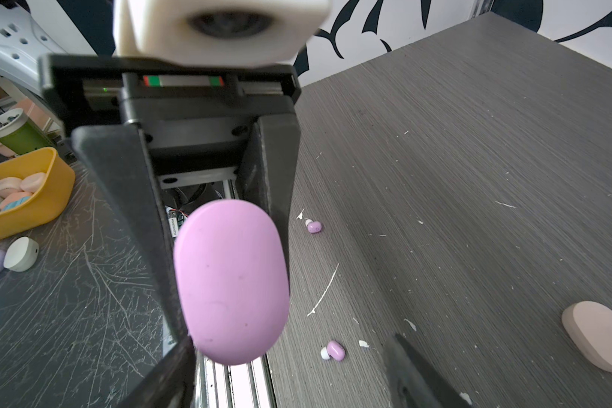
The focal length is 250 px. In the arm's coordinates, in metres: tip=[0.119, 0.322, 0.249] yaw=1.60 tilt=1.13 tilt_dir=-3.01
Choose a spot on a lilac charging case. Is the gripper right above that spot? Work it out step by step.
Lilac charging case: at (230, 264)
Where the gripper would land: (337, 387)
Offset right in the picture ≈ -0.015 m
Offset up in the picture ≈ 0.020 m
Picture right, in the arm's axes = (cos(yaw), sin(yaw)) = (cos(1.60), sin(1.60)) = (-0.029, 1.000)
Picture up, in the arm's axes = (-sin(yaw), cos(yaw)) = (-1.000, -0.029)
Move = offset right × picture right + offset up × picture up = -0.015 × (-0.029, 1.000) + 0.020 × (-1.000, -0.029) = (-0.020, -0.016) m
New position = tip + move = (0.119, 0.322) + (-0.020, -0.016) = (0.099, 0.306) m
Distance to move = √((-0.020)² + (-0.016)²) = 0.026 m
Lined up (within 0.02 m)? 0.026 ≥ 0.02, so no
